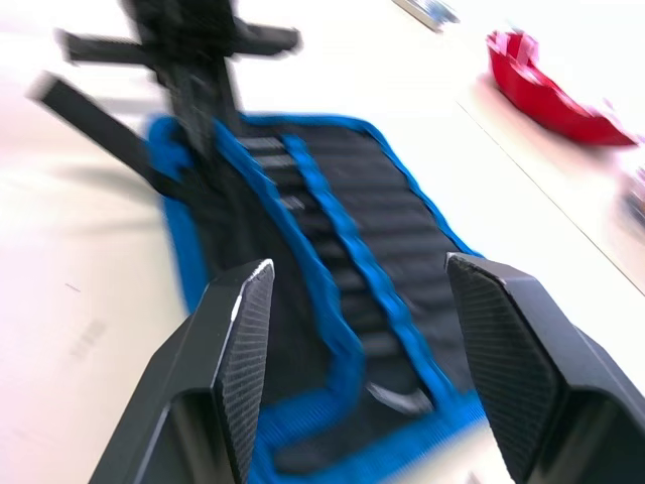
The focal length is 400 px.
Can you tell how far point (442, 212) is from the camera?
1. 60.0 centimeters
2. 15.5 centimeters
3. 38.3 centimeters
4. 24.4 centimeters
4.
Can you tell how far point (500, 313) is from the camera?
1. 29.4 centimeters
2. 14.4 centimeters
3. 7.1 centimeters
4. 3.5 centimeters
3.
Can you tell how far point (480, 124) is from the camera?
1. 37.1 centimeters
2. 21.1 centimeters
1.
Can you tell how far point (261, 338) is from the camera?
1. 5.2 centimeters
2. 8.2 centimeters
2.
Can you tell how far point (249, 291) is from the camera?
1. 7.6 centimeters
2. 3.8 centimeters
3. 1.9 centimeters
1.
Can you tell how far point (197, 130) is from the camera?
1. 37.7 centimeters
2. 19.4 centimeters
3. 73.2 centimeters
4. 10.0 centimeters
2.
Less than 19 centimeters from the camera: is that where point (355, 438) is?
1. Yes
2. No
1.
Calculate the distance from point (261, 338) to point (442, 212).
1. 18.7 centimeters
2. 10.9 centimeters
1.
